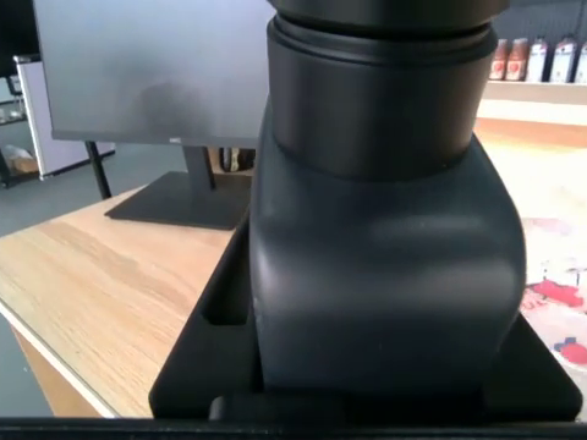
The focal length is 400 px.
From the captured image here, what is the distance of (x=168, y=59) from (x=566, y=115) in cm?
49.6

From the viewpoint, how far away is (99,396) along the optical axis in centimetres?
34.4

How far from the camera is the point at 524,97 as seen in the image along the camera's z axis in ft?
1.38

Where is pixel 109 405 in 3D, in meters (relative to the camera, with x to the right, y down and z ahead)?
(-0.150, 0.152, 0.336)

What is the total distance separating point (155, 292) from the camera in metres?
0.47

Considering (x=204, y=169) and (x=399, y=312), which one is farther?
(x=204, y=169)

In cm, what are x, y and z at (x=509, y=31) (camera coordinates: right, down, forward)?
(87.1, -76.2, 157.6)

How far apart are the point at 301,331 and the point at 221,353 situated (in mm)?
24

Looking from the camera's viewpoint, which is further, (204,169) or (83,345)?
(204,169)

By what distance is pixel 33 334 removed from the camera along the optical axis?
425mm

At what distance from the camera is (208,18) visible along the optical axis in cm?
53.3

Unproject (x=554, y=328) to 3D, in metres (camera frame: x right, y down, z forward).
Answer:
(0.235, 0.097, 0.349)

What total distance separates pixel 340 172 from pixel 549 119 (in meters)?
0.43

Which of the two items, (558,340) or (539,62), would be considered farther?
(539,62)

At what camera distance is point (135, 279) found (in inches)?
19.72

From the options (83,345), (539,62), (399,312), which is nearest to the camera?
(399,312)

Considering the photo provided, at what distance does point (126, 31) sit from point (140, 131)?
141 millimetres

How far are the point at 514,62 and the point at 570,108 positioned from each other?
1.31 metres

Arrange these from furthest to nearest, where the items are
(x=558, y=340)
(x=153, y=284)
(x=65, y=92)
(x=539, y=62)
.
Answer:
(x=539, y=62), (x=65, y=92), (x=153, y=284), (x=558, y=340)

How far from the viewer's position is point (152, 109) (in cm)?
60.7

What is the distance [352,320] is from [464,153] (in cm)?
3.2

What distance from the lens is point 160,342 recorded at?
39.8 cm

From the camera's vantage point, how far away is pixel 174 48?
0.56 m
